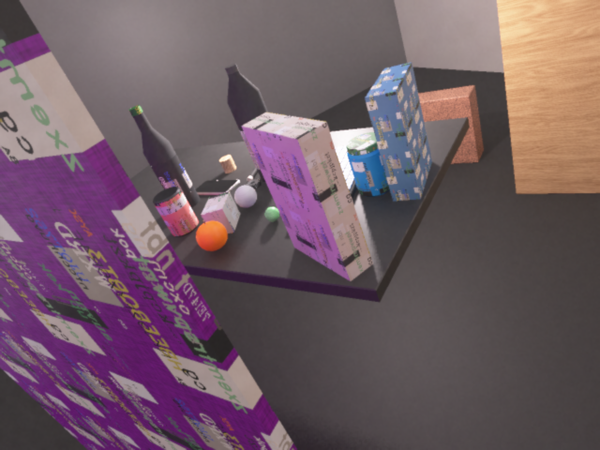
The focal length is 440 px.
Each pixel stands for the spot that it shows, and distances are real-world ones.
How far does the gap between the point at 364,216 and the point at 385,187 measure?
0.086m

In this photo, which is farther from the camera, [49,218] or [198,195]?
[198,195]

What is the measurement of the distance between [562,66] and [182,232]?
4.853ft

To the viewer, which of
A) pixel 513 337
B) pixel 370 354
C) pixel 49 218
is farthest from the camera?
pixel 370 354

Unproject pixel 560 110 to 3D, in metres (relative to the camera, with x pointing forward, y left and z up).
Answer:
(1.703, -1.006, 0.444)

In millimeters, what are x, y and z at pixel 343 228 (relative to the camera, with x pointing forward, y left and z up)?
(713, -71, -5)

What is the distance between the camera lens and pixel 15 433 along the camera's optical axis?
6.029 ft

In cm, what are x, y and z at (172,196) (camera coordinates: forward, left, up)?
(106.8, 31.0, 6.9)

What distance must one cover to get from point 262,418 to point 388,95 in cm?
57.2

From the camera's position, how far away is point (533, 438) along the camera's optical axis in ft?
3.772

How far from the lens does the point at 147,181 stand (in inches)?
62.02

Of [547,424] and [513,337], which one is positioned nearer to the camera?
[547,424]

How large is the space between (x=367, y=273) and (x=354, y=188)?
0.289 m

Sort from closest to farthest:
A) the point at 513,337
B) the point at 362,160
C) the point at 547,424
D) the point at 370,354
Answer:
the point at 362,160, the point at 547,424, the point at 513,337, the point at 370,354

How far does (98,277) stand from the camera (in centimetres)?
44.8

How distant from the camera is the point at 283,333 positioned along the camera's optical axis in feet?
5.851

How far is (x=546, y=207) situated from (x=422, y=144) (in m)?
1.228

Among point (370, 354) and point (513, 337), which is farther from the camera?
point (370, 354)

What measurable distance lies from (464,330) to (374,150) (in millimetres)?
885

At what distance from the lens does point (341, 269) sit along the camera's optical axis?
758mm

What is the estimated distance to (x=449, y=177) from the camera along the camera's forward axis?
2.312 metres

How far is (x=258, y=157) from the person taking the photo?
30.78 inches

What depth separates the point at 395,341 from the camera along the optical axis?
5.112 ft
